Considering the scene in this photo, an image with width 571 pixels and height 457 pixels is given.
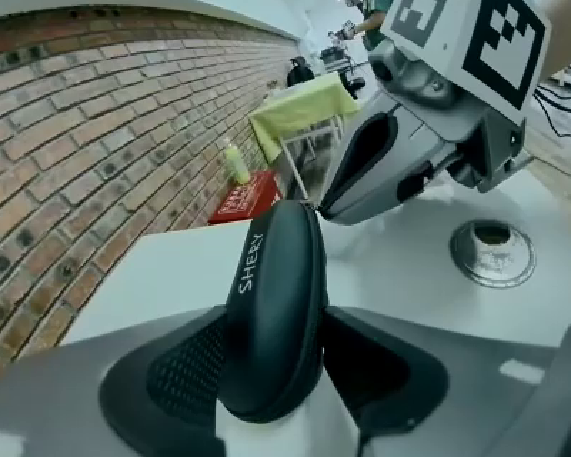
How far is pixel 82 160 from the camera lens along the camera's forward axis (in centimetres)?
40.2

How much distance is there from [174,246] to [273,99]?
130.8 cm

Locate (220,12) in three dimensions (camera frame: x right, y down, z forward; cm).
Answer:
(-37.1, -126.0, 86.5)

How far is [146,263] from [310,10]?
497.5cm

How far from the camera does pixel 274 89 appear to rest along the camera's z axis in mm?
1392

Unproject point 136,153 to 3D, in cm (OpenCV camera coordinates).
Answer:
(-46.2, -22.5, 55.4)

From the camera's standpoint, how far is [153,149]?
61.2cm

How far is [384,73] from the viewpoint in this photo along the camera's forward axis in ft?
0.377

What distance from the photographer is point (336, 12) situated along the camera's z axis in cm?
287.3

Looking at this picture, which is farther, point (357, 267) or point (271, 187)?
point (271, 187)

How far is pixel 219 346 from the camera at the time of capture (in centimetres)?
8.8

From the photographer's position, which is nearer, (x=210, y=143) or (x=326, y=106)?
(x=210, y=143)

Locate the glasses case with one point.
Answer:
(273, 303)

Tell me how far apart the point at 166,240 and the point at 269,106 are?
3.721 feet

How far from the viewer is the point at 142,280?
271 mm

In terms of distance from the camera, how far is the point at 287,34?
7.491 feet

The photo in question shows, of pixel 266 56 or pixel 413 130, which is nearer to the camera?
pixel 413 130

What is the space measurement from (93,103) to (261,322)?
0.728 meters
